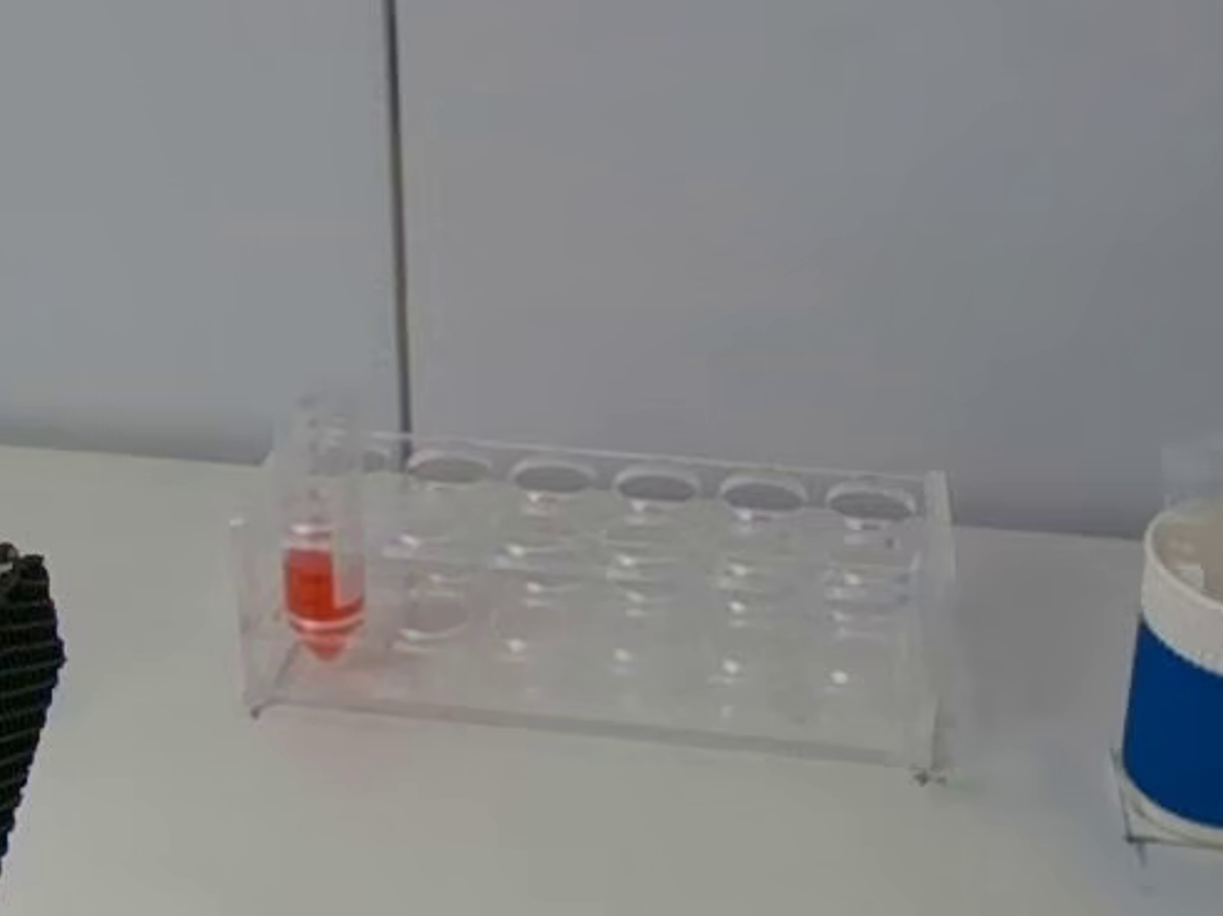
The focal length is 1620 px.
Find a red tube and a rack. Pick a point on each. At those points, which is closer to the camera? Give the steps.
Red tube: at (323, 578), depth ≈ 54.4 cm
Rack: at (597, 595), depth ≈ 59.9 cm
Comparison: 54.4 < 59.9
Closer to the camera: red tube
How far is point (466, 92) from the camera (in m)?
0.623
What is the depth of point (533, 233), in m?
0.652
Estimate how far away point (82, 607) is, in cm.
61.8
